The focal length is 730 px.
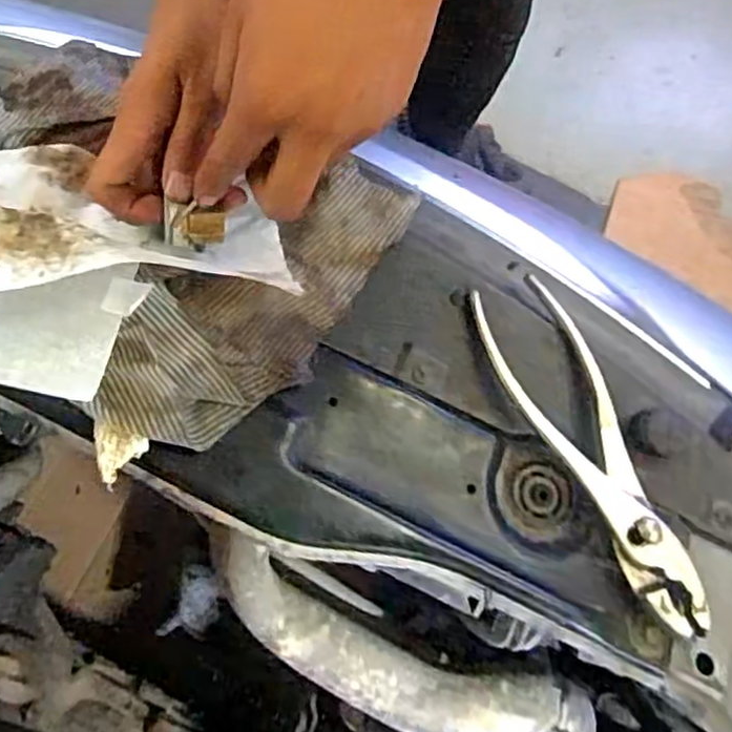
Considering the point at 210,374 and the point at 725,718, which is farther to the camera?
the point at 725,718

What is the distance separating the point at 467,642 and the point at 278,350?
25.1 centimetres

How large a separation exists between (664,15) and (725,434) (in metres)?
1.129

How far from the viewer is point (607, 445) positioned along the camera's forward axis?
1.491 ft

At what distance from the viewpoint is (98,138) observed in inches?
17.10

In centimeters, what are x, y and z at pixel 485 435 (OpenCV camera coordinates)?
(6.2, 3.2, 45.1)

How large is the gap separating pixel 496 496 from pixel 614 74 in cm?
113.6

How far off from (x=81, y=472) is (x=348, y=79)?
1.021 metres

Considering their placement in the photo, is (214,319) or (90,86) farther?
(90,86)

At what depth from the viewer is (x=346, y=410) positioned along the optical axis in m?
0.431

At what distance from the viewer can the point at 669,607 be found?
0.424m

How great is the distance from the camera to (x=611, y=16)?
132.4cm

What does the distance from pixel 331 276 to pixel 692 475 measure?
23.1 centimetres

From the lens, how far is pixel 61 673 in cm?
73.1

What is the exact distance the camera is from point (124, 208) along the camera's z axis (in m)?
0.376

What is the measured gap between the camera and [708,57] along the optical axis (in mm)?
1332

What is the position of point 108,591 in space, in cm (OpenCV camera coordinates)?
(-39.6, 32.2, 114.5)

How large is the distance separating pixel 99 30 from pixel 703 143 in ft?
3.831

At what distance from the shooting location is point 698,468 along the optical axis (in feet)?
1.565

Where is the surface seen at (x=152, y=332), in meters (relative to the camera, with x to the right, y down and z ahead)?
(-0.119, -0.020, 0.391)
